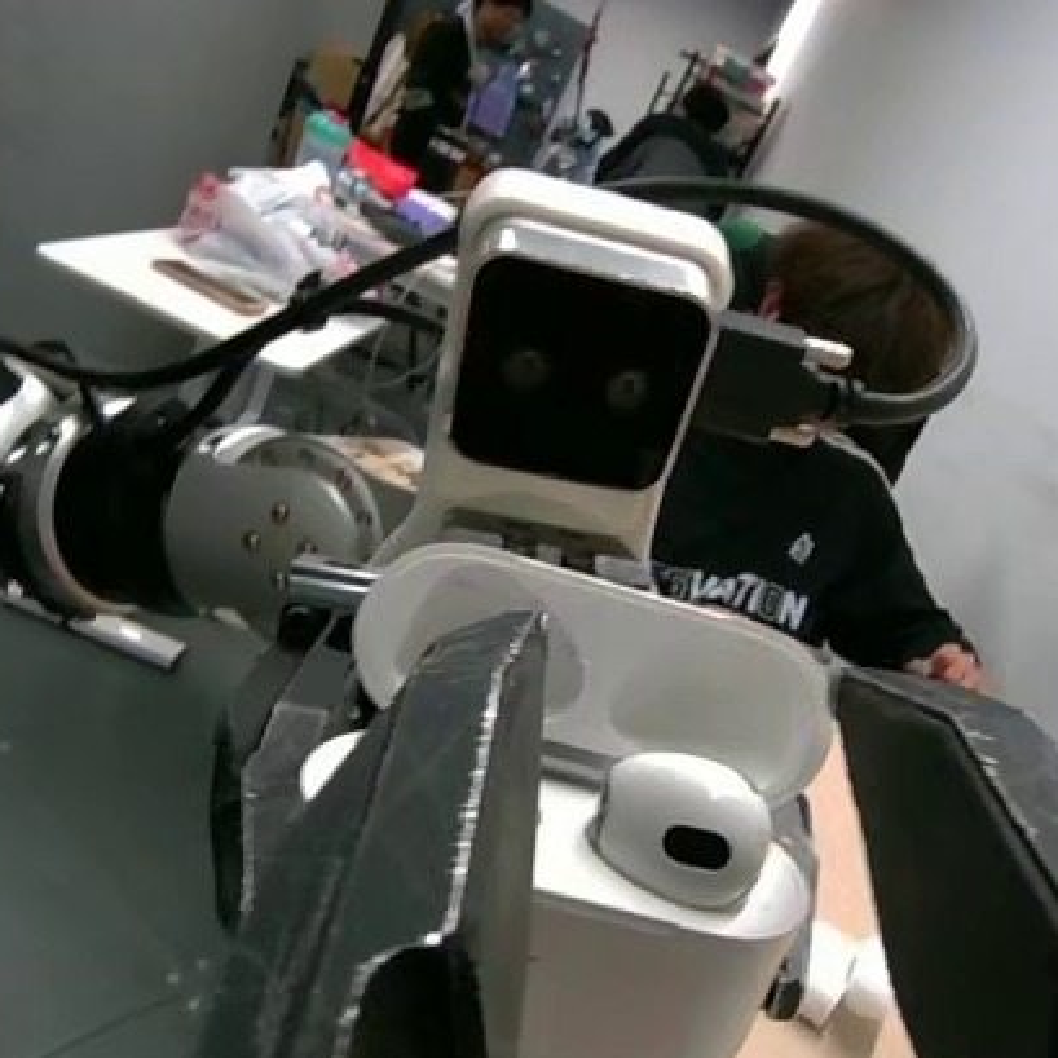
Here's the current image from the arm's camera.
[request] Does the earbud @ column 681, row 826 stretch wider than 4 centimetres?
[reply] no
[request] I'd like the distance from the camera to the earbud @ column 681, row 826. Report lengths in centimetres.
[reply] The earbud @ column 681, row 826 is at a depth of 11 centimetres.
